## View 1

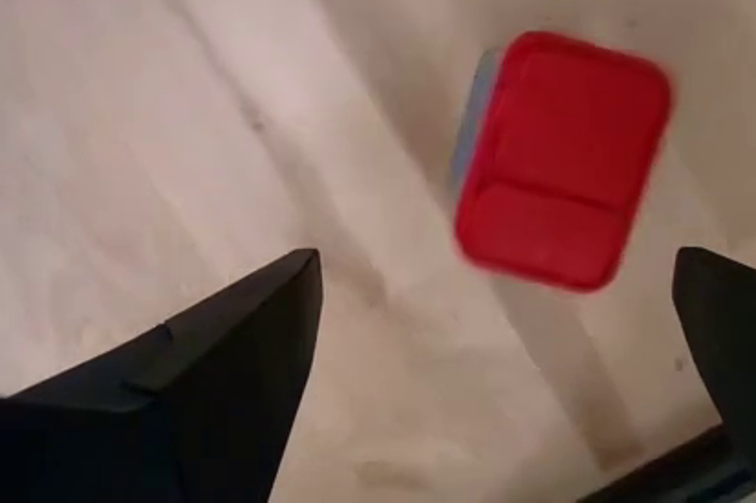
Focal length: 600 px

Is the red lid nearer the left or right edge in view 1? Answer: right
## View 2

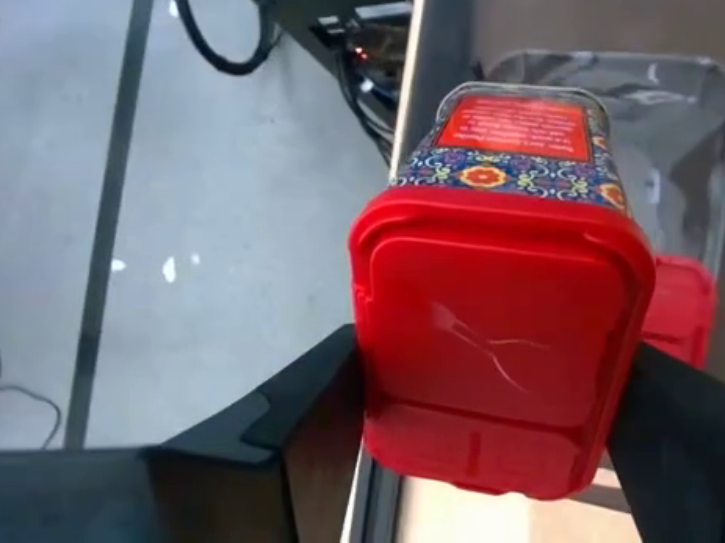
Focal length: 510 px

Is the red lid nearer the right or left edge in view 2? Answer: right
